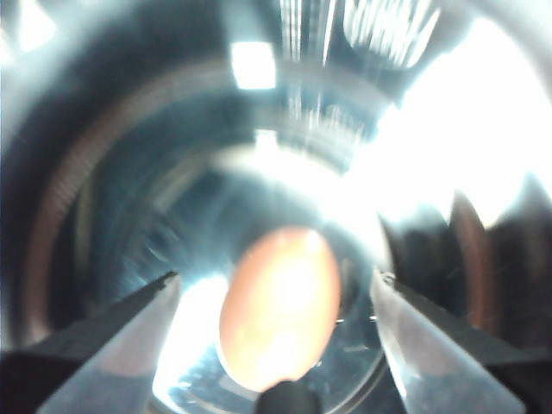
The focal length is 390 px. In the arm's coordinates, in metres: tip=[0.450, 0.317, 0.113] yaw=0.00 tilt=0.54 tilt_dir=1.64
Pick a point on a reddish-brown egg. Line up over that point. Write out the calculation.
Reddish-brown egg: pixel (279, 306)
Spot straight below the gripper: (285, 279)
Error right in the image ~ -0.003 m
Error up in the image ~ -0.011 m
Image right, in the arm's axes = (cos(yaw), sin(yaw)) = (cos(0.00), sin(0.00)) = (1.000, 0.000)
Image up, in the arm's axes = (-sin(yaw), cos(yaw)) = (0.000, 1.000)
Move = error right * image right + error up * image up = -0.003 * (1.000, 0.000) + (-0.011) * (0.000, 1.000) = (-0.003, -0.011) m
New position = tip + move = (0.450, 0.317) + (-0.003, -0.011) = (0.447, 0.306) m
Length of the move = sqrt((-0.003)**2 + (-0.011)**2) = 0.011 m
Lined up to begin with (within 0.02 m)? 0.011 < 0.02, so yes
